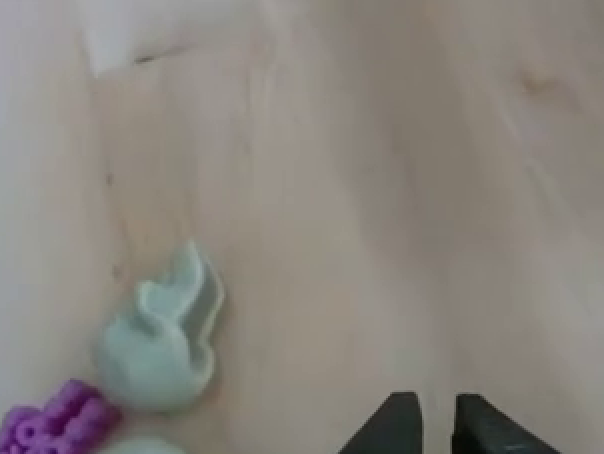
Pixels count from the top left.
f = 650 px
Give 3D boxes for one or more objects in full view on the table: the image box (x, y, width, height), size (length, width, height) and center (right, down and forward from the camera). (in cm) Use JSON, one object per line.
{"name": "pale green plastic toy", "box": [94, 244, 130, 168], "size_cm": [3.2, 2.1, 1.6], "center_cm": [-2.4, 2.2, 12.9]}

